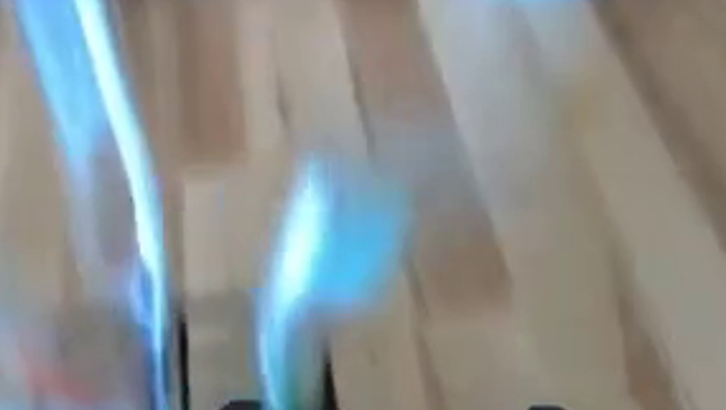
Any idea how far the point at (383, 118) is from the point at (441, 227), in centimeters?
7.4 centimeters.

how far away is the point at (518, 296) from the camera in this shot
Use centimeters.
33.2 centimeters.

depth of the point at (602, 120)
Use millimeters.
397 millimeters.

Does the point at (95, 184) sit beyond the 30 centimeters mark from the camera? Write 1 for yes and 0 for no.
1

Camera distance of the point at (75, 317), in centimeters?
33.6 centimeters.

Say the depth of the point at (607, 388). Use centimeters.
30.3 centimeters.

